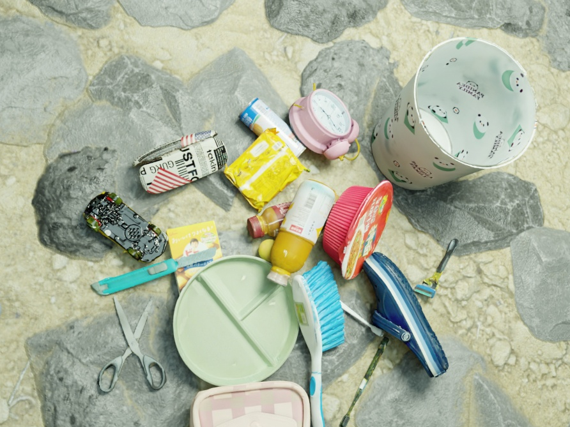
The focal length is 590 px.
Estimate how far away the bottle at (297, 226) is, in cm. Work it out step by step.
Edge pixels: (322, 183), (274, 282)
True size across the view ≈ 19.1 cm
Apparent size = √((322 - 274)² + (282 - 183)²) = 110 px
Depth = focal length × true size / apparent size = 590 × 19.1 / 110 = 102.4 cm
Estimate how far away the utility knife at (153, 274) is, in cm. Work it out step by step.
Edge pixels: (94, 290), (215, 250)
True size across the view ≈ 21.8 cm
Apparent size = √((215 - 94)² + (290 - 250)²) = 127 px
Depth = focal length × true size / apparent size = 590 × 21.8 / 127 = 101.3 cm
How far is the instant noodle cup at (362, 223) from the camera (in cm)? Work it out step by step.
Edge pixels: (385, 179), (343, 278)
True size across the view ≈ 19.4 cm
Apparent size = √((385 - 343)² + (278 - 179)²) = 108 px
Depth = focal length × true size / apparent size = 590 × 19.4 / 108 = 106.0 cm
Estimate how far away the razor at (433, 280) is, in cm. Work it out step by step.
Edge pixels: (458, 239), (417, 293)
True size across the view ≈ 13.3 cm
Apparent size = √((458 - 417)² + (293 - 239)²) = 68 px
Depth = focal length × true size / apparent size = 590 × 13.3 / 68 = 115.4 cm
